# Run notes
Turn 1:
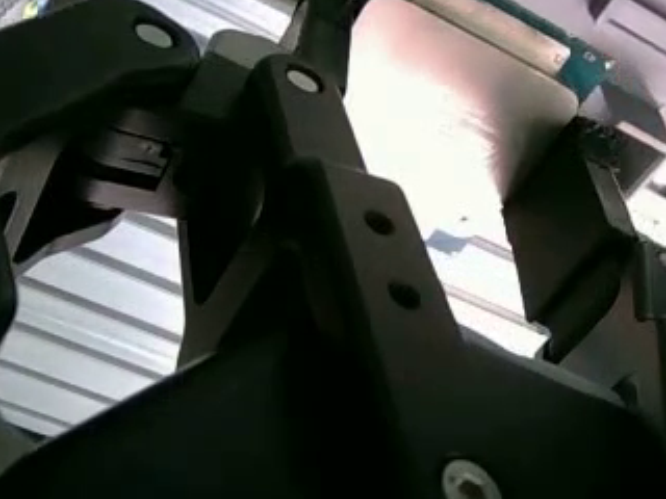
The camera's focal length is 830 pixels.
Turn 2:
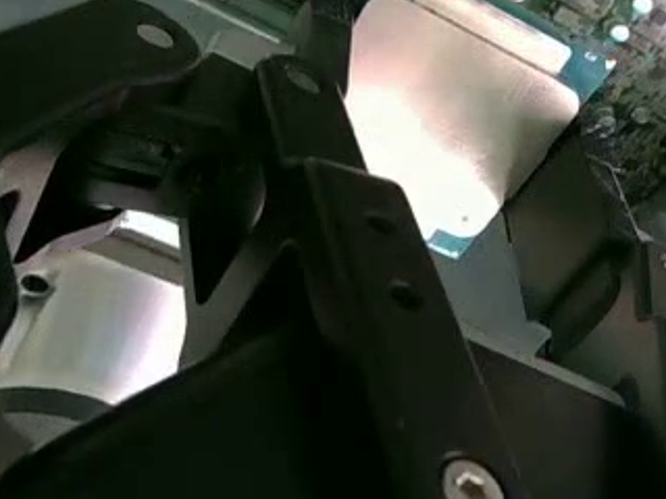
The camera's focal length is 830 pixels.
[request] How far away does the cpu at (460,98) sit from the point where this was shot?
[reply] 5.5 inches
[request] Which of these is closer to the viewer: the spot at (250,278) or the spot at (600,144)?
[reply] the spot at (250,278)
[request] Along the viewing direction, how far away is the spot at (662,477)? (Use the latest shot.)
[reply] 3.1 inches
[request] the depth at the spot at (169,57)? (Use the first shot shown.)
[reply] 4.2 inches
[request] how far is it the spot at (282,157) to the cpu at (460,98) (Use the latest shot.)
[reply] 2.2 inches
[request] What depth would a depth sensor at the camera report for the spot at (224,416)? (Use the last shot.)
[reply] 2.8 inches
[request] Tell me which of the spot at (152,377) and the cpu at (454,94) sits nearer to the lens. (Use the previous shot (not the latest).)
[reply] the cpu at (454,94)
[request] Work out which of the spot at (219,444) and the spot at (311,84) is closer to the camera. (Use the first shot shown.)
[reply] the spot at (219,444)
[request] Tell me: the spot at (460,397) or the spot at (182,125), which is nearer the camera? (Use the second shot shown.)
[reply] the spot at (460,397)
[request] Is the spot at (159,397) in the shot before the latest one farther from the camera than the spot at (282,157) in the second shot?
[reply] no
